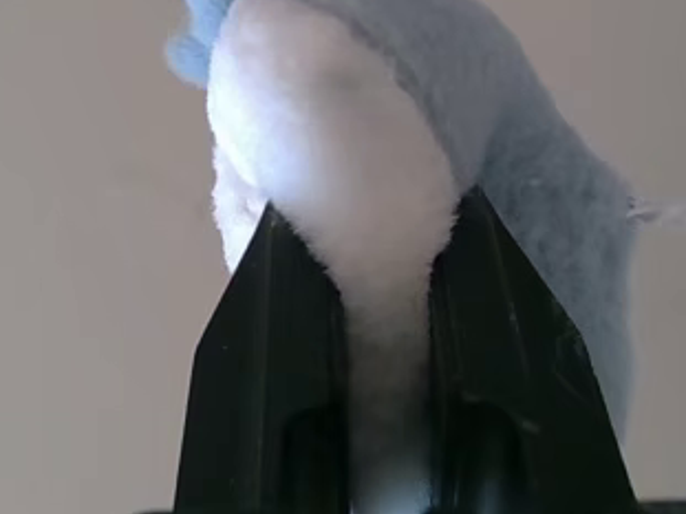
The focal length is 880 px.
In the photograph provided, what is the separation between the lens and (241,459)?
0.264 ft

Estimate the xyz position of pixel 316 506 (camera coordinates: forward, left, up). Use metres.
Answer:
(0.082, 0.002, -0.022)

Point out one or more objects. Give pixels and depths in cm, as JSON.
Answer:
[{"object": "small grey-white pouch", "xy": [376, 164], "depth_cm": 10.6}]

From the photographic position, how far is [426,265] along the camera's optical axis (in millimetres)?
106

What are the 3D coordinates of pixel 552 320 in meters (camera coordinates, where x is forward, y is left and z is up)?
(0.096, -0.022, -0.007)

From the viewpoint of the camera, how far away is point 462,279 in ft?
0.33

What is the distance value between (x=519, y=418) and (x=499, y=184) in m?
0.05

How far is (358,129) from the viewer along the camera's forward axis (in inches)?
4.18

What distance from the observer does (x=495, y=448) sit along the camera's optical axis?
0.09 metres

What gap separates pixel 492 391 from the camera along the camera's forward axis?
0.09 metres

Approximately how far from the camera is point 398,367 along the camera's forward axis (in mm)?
108

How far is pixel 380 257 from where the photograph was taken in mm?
106
